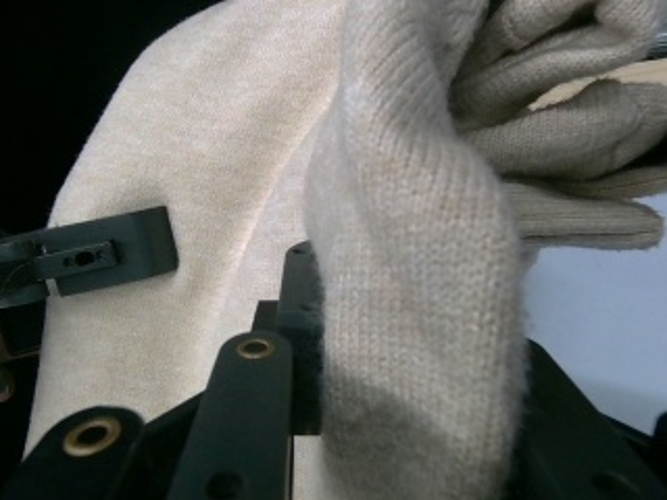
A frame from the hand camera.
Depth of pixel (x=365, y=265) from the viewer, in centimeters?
6.9 centimeters
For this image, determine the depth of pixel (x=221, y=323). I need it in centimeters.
16.0 centimeters
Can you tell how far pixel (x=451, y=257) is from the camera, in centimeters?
6.1 centimeters
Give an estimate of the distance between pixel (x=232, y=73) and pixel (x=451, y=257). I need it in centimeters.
12.6 centimeters
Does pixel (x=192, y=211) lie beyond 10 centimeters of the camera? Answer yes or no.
yes
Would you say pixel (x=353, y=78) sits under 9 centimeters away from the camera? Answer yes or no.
yes
